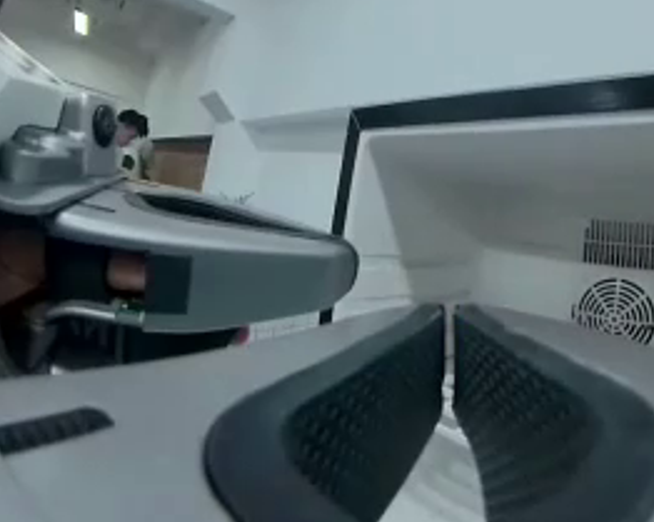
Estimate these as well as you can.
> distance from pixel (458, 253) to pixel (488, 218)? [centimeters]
~6.3 cm
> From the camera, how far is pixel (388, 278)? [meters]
Somewhere near 0.387 m.
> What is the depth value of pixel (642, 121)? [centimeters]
Pixel (642, 121) sits about 14.2 cm away.
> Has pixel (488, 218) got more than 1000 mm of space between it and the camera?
nope
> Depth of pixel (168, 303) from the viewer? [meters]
Roughly 0.110 m.
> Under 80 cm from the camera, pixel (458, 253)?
yep
